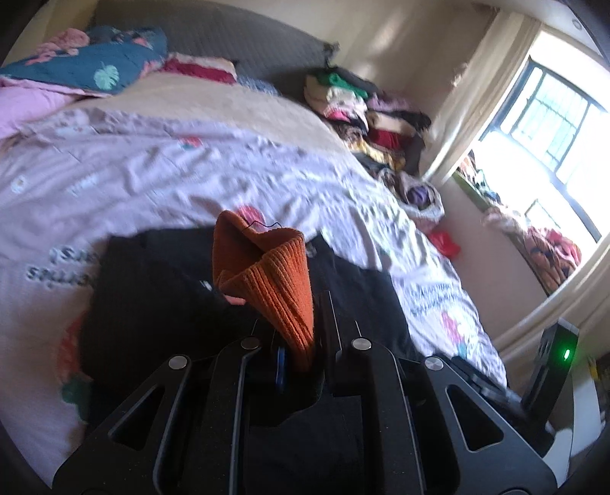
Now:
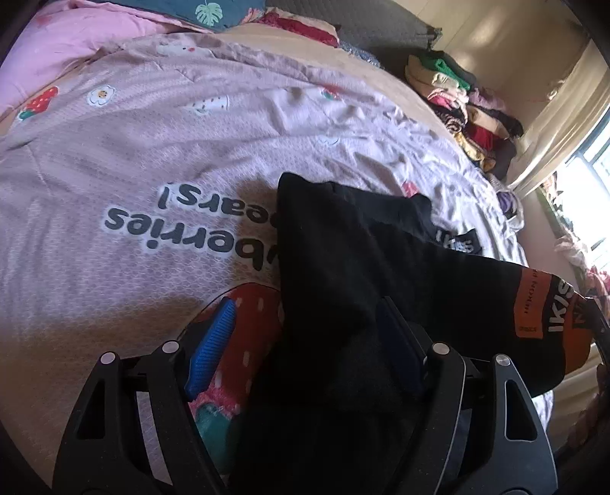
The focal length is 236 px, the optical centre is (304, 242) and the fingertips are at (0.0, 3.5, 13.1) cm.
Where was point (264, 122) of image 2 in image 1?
[118, 189]
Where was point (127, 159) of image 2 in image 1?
[36, 234]
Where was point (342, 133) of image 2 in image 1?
[185, 180]
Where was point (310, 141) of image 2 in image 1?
[148, 197]
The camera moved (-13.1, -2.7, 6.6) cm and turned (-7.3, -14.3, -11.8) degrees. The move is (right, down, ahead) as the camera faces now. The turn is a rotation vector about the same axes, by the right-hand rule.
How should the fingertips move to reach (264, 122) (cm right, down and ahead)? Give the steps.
Match in image 1: (118, 189)
Lens distortion: too large to triangulate
Depth by eye ~ 22.9 cm
Right of the camera ~ -4.4 cm
Down from the camera ~ -13.0 cm
From the fingertips = (right, down, depth) - fingertips = (-4.4, -13.0, 22.9) - (0.0, 3.5, 13.1) = (-4.4, -16.5, 9.8) cm
If I closed now, would that point be between the fingertips? no
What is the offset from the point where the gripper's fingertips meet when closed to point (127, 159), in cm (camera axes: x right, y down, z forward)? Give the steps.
Match in image 1: (36, 234)
Lens distortion: too large to triangulate
Depth by eye ~ 13.6 cm
Right of the camera ~ -13.8 cm
Down from the camera ~ -6.5 cm
From the fingertips = (right, down, depth) - fingertips = (-13.8, -6.5, 13.6) - (0.0, 3.5, 13.1) = (-13.8, -10.0, 0.5) cm
If I closed now, would that point be between the fingertips? no
